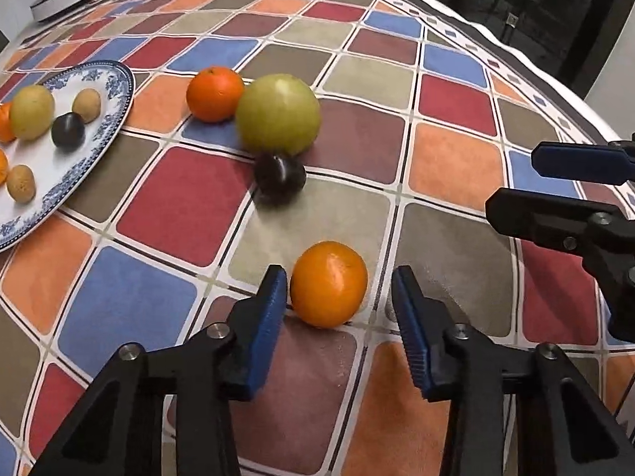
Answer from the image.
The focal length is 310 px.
Q1. How wide do my fingers need to spread to hold the dark fruit near (279,174)?
A1. 2.6cm

